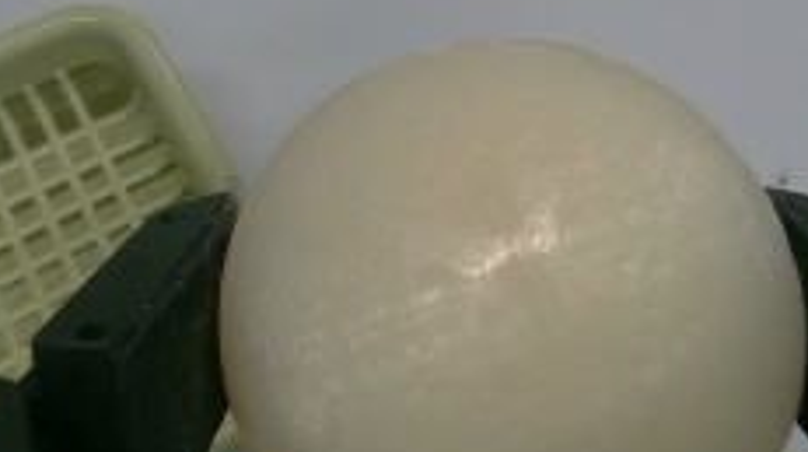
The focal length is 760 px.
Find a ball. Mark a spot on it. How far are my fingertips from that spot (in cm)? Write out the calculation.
Where the fingertips would meet: pixel (484, 247), depth ~ 11.4 cm
Ball: pixel (515, 320), depth ~ 7.1 cm
Forward = object depth - fingertip depth = 7.1 - 11.4 = -4.3 cm
Right of the fingertips ~ -0.1 cm
Down from the fingertips ~ 0.4 cm
Distance = sqrt(forward**2 + right**2 + down**2) = sqrt((-4.3)**2 + (-0.1)**2 + 0.4**2) = 4.3 cm
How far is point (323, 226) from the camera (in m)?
0.078
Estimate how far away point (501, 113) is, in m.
0.080
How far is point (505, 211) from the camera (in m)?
0.074
